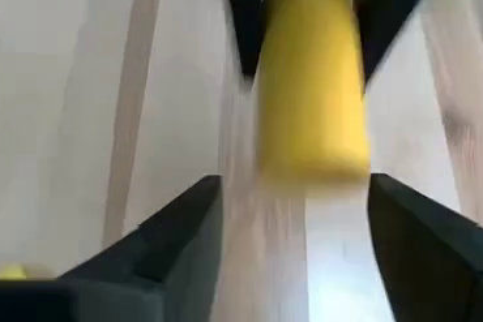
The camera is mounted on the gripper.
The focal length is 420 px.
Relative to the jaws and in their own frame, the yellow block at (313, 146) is 0.4 centimeters to the right, 1.5 centimeters up and 0.3 centimeters back.
